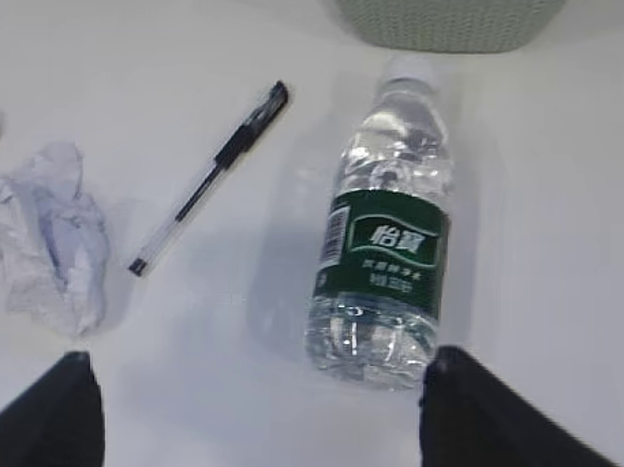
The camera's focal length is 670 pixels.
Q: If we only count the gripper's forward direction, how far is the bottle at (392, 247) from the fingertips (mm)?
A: 173 mm
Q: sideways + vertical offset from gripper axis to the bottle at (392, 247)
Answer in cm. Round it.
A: 6 cm right, 6 cm down
